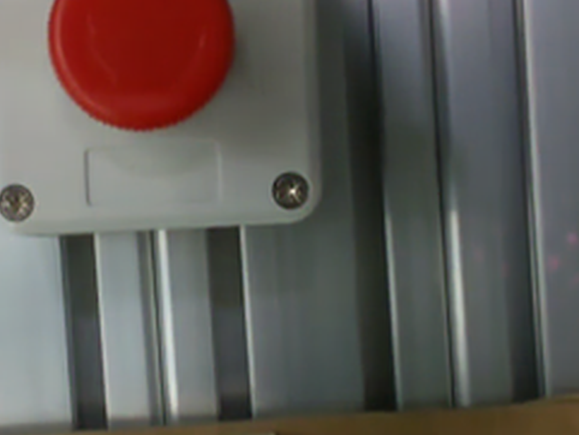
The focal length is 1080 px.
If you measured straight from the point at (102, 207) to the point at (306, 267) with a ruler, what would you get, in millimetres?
86 millimetres or so.
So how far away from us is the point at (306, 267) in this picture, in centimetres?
Its depth is about 29.5 centimetres.
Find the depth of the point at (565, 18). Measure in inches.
Estimated at 11.9 inches.
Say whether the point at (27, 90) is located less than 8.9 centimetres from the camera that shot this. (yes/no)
no
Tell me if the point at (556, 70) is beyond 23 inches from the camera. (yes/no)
no
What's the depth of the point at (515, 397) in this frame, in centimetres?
29.9 centimetres from the camera.
